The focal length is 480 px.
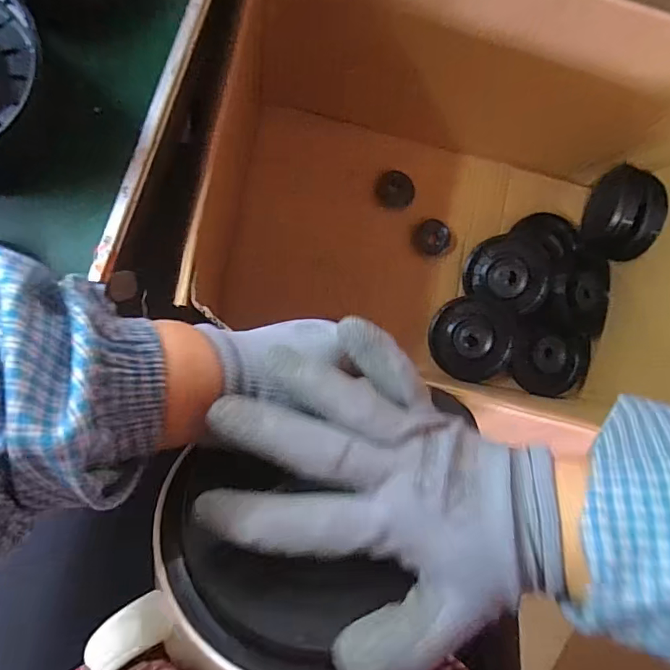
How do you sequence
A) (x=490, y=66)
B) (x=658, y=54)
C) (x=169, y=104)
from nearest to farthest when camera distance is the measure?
(x=169, y=104) < (x=658, y=54) < (x=490, y=66)

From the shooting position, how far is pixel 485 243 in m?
0.836

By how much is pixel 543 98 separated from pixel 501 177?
141mm

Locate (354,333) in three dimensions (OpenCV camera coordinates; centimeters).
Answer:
(0.9, -0.1, 22.6)

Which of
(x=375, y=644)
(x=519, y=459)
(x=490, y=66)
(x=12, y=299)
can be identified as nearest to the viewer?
(x=12, y=299)

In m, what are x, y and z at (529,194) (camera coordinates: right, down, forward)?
(0.347, -0.250, 0.858)

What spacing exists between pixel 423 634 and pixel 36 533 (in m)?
0.248

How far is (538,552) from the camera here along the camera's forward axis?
0.208 m

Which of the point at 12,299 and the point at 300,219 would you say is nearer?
the point at 12,299

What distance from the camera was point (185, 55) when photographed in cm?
40.9

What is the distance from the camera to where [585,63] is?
744mm

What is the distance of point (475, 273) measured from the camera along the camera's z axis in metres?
0.823

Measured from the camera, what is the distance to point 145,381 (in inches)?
7.80

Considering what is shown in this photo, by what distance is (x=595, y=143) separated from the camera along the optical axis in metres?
0.802

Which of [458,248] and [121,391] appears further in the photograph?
[458,248]

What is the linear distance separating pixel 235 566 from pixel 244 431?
0.064 metres

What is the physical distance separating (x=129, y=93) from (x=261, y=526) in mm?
443

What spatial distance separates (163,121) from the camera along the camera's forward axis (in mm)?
402

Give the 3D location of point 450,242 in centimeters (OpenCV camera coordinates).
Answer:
(20.0, -16.1, 83.3)

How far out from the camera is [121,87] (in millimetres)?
454

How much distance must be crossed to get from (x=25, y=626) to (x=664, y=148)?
935 millimetres

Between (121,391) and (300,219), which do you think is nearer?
(121,391)

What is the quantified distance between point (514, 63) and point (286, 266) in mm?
506
